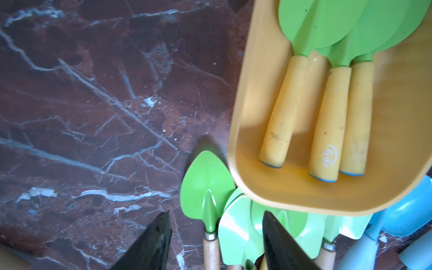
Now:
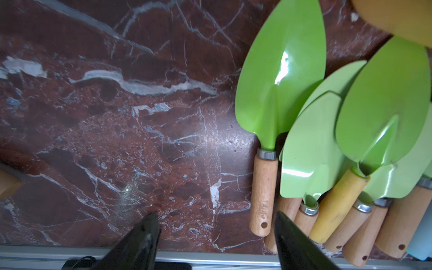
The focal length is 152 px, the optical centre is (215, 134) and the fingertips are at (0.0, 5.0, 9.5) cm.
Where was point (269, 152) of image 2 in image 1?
[210, 234]
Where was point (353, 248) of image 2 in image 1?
out of view
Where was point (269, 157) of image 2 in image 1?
[210, 238]
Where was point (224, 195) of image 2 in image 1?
[188, 261]
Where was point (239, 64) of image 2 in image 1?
[182, 180]
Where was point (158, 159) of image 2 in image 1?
[135, 239]
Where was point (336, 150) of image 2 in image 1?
[256, 230]
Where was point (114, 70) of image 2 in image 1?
[101, 189]
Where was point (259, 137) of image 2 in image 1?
[204, 222]
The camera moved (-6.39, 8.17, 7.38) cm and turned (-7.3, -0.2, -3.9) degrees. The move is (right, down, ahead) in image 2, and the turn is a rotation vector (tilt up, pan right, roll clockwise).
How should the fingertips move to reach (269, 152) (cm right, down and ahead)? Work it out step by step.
Same point in image 1: (210, 234)
Lens distortion: small
Corrected for the turn = (210, 234) rotated by (7.3, 0.2, 3.9) degrees = (205, 208)
Parallax in x = 205 − 269 = -64 px
Pixels from centre = 205 − 215 = -10 px
Depth = (focal length × move right − pixels from centre × move ahead) / parallax = (152 × (-6.39) − (-10) × 7.38) / (-64) = (-971.28 − (-73.8)) / (-64) = -897.48 / (-64) = 14.0 cm
Right of the camera = (x − centre x) × depth / focal length = (269 − 215) × 14.0 / 152 = 5.0 cm
Down from the camera = (y − centre y) × depth / focal length = (152 − 134) × 14.0 / 152 = 1.7 cm
Offset = (right, down, depth) − fingertips = (5.0, 1.7, 14.0) − (0.0, 5.0, 9.5) = (5.0, -3.3, 4.5) cm
Is that point where the fingertips would close? no
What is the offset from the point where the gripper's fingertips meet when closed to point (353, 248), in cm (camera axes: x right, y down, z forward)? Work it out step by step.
Same point in image 1: out of view, so can't triangulate
Estimated depth ≈ 18.4 cm
Right of the camera ≈ 16.9 cm
Down from the camera ≈ 13.1 cm
Offset = (right, down, depth) − fingertips = (16.9, 13.1, 18.4) − (0.0, 5.0, 9.5) = (16.9, 8.1, 8.9) cm
Is that point where the fingertips would close? no
